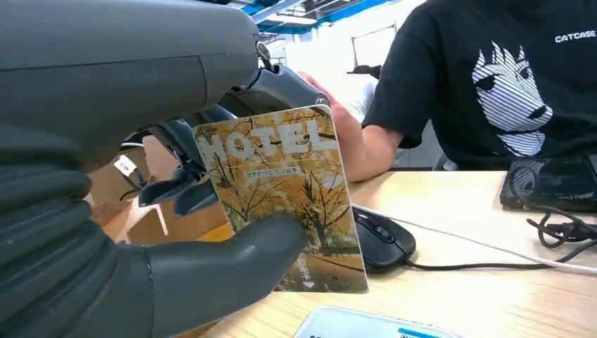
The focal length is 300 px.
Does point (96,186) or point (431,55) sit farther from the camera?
Point (96,186)

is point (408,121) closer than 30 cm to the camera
No

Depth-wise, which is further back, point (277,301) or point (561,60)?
Point (561,60)

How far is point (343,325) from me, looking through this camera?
17.0 cm

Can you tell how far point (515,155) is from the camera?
54.6 cm

